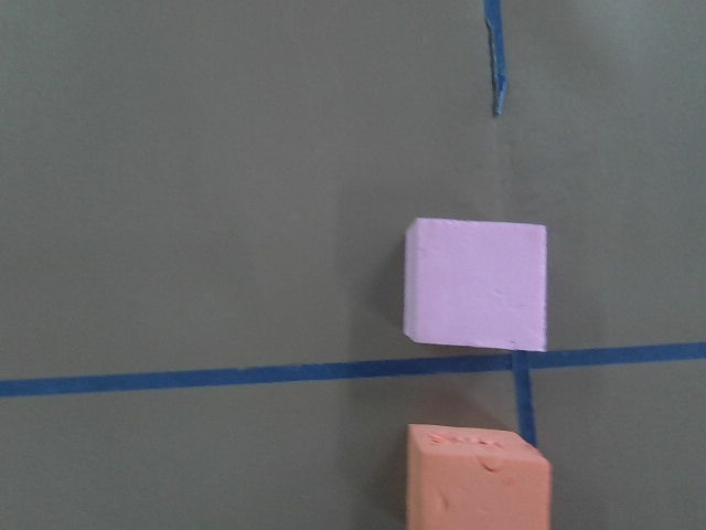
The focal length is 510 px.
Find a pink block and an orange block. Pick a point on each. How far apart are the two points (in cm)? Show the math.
Pink block: pixel (474, 273), depth ≈ 24.5 cm
Orange block: pixel (474, 479), depth ≈ 24.2 cm
Difference in the image plane ≈ 9.8 cm
Depth difference = 24.5 - 24.2 = 0.3 cm
Straight-line distance = sqrt(difference in the image plane^2 + depth difference^2) = sqrt(9.8^2 + 0.3^2) = 9.8 cm
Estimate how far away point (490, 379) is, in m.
0.301
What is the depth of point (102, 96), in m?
0.308
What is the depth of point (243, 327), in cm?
30.3
